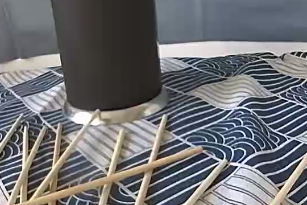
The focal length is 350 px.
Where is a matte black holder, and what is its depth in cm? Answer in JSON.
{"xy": [107, 31], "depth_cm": 30.9}
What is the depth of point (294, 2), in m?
0.513
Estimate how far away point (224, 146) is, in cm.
28.7
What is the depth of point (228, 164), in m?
0.261
